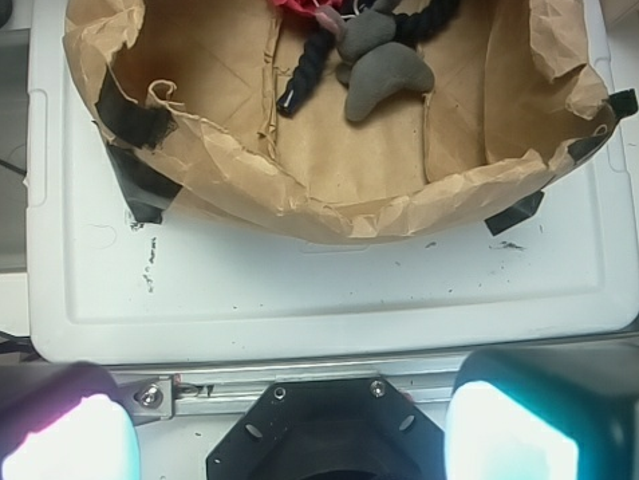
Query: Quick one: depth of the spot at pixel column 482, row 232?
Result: 304 mm
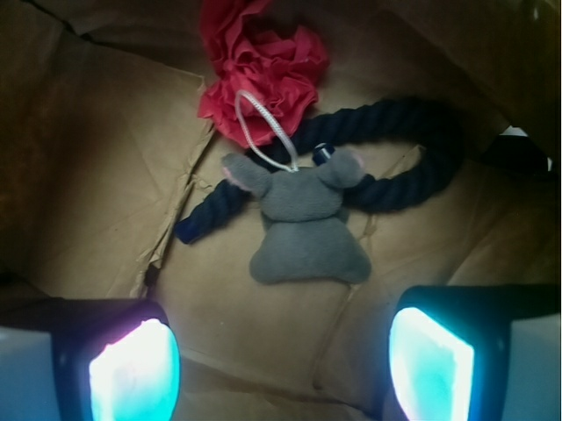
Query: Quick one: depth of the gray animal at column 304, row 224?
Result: 132 mm
